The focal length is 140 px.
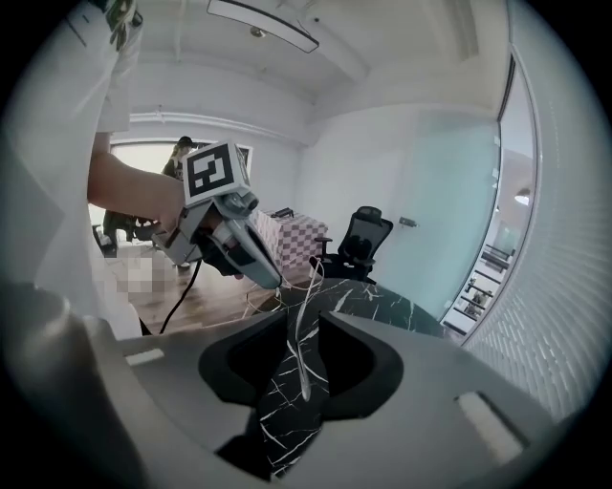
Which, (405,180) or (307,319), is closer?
(307,319)

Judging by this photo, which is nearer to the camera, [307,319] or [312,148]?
[307,319]

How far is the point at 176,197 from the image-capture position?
0.478 ft

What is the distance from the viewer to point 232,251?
0.155 m

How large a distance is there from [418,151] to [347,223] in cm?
130.6

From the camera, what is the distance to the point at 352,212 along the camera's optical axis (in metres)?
1.989

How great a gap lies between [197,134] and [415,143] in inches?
125.88

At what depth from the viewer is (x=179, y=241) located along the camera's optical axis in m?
0.145

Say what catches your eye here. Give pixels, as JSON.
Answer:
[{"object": "person", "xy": [178, 154]}, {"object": "glasses", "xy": [300, 355]}]

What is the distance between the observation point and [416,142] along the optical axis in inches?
46.91

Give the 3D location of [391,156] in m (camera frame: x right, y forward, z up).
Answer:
(1.044, 1.453, 1.041)

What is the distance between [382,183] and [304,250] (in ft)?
4.202

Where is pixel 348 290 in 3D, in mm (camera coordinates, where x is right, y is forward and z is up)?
(203, 648, -236)

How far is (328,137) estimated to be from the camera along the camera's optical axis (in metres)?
2.180

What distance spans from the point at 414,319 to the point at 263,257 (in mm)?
677

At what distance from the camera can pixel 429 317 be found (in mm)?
485

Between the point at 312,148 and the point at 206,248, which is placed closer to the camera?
the point at 206,248

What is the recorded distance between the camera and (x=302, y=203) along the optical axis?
2.841 m
